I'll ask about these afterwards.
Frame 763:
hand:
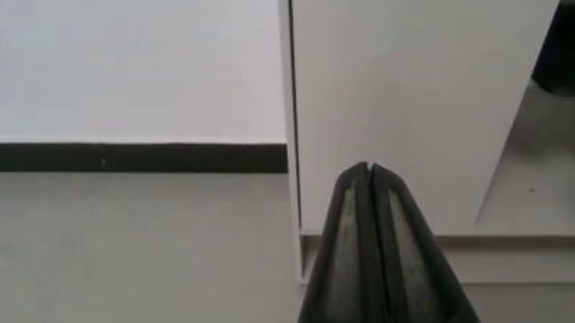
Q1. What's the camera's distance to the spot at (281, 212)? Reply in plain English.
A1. It's 0.832 m away.

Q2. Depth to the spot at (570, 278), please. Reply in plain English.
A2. 0.688 m, roughly.

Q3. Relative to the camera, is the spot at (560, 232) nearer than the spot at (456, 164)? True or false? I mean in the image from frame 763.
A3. False

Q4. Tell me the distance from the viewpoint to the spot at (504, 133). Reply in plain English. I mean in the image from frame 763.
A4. I'd say 0.499 m.

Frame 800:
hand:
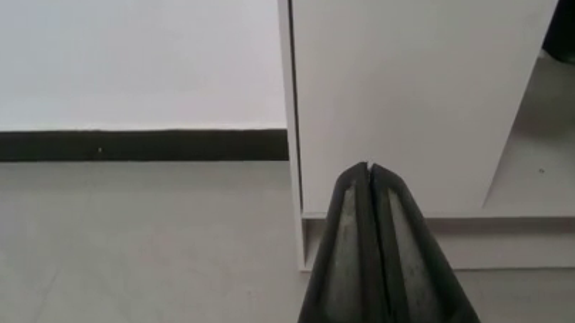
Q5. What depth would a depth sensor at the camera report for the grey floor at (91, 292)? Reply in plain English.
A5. It's roughly 0.706 m from the lens.

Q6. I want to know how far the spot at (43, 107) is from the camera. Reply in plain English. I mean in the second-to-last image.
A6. Looks like 0.841 m.

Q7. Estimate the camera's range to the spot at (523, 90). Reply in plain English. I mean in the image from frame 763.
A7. Estimated at 0.461 m.

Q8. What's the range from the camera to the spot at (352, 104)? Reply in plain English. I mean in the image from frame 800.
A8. I'd say 0.476 m.

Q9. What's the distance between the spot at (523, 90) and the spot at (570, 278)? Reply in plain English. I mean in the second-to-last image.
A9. I get 0.400 m.

